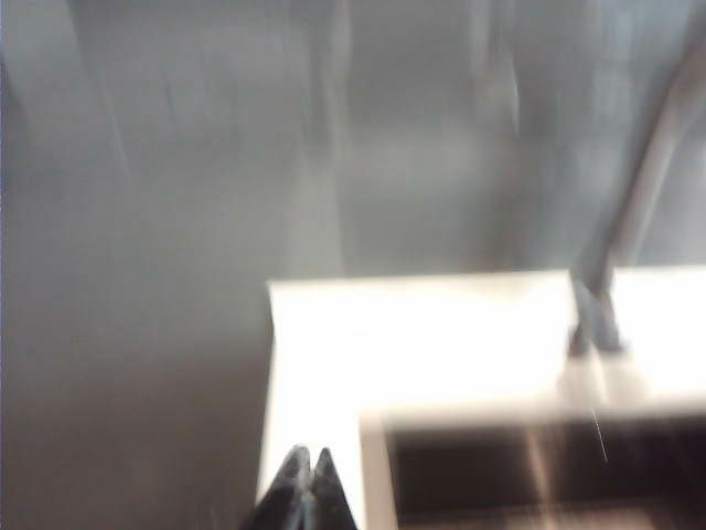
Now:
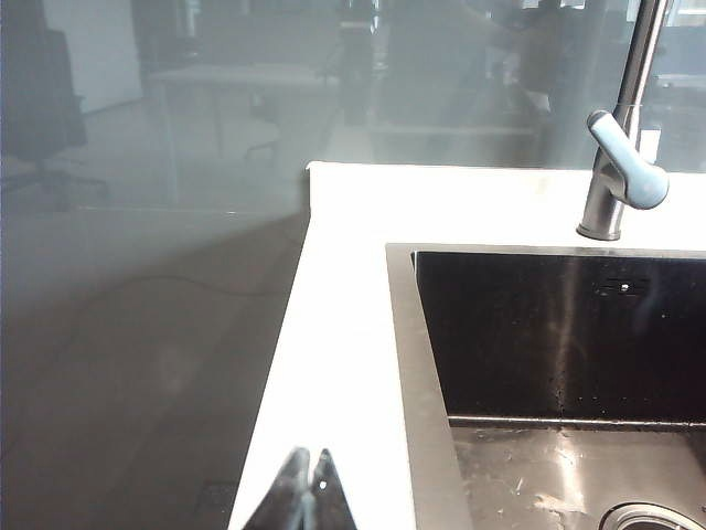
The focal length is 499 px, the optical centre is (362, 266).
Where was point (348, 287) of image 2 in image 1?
hidden
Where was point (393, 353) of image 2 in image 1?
out of view
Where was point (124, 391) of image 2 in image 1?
out of view
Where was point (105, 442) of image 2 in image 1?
out of view
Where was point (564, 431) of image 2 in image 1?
out of view
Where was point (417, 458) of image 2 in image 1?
out of view
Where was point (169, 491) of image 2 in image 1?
out of view
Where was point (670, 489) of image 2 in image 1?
out of view
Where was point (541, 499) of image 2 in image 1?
out of view
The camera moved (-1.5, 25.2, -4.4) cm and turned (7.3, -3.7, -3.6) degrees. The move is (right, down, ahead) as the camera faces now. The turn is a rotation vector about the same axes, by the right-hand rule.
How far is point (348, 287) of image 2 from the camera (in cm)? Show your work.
In image 1: hidden, so can't triangulate
Estimated depth ≈ 41.5 cm
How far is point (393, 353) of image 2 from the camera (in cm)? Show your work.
In image 1: out of view, so can't triangulate
Estimated depth ≈ 32.5 cm
